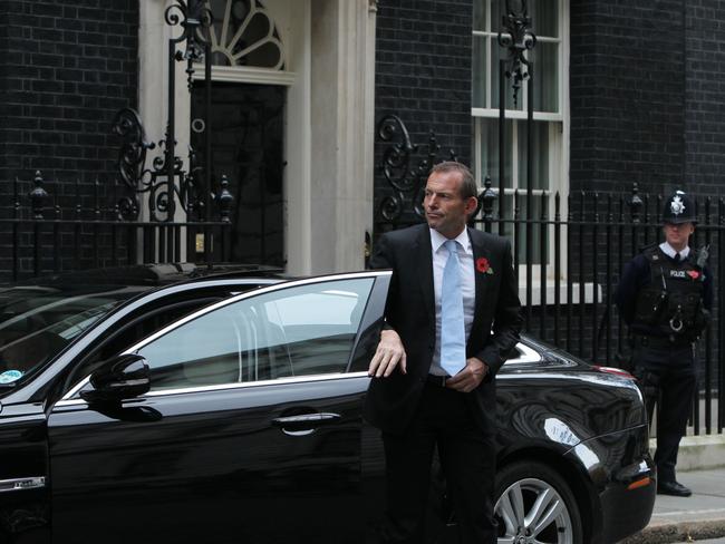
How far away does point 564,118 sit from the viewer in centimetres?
1376

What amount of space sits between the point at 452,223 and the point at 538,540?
1763 mm

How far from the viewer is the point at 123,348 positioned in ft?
19.5

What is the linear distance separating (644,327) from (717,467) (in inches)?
72.5

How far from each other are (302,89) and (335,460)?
6483 millimetres

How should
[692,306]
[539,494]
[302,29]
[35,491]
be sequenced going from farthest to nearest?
[302,29] > [692,306] > [539,494] > [35,491]

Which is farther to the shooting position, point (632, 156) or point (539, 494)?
point (632, 156)

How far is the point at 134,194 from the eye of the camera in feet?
33.6

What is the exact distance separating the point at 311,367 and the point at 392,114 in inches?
246

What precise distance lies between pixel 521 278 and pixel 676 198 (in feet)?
12.8

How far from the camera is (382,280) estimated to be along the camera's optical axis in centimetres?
658

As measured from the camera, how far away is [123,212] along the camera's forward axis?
10.1m

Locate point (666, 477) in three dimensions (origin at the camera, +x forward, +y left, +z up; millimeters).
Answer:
(9914, -1960, -1327)

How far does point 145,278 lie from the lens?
652 cm

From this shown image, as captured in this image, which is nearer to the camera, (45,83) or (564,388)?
(564,388)

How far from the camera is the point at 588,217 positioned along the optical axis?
13.8 m

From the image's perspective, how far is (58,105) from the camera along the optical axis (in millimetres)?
10641

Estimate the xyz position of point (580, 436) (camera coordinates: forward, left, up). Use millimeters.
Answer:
(6996, -992, -749)

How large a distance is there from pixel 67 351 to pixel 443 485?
168cm

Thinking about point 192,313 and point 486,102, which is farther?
point 486,102

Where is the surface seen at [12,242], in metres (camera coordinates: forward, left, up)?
(9.93, 2.26, 0.19)

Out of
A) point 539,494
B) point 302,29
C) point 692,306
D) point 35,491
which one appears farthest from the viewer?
point 302,29

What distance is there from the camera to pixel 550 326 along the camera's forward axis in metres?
13.2
